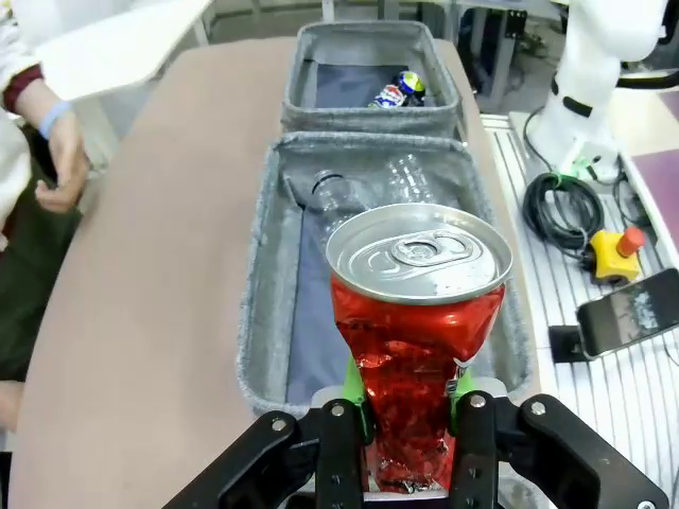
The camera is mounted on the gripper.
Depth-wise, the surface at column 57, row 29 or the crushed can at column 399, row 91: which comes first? crushed can at column 399, row 91
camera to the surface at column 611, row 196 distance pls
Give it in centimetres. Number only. 61.9
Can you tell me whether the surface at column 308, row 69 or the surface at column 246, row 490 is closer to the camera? surface at column 246, row 490
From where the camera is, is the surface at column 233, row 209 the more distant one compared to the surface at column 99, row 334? yes
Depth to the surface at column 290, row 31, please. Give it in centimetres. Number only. 261.0
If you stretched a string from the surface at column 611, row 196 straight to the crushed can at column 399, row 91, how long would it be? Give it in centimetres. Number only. 47.9
